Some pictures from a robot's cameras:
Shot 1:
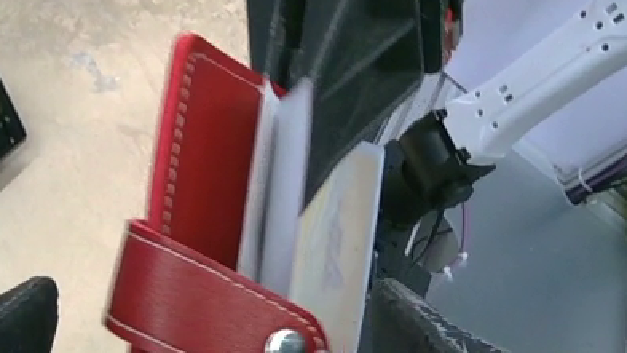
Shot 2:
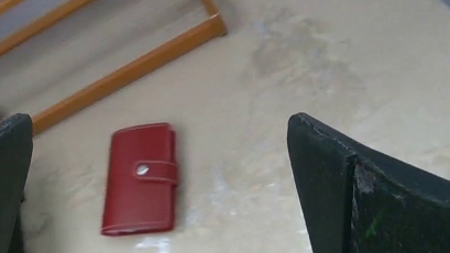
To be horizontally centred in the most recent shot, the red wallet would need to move right.
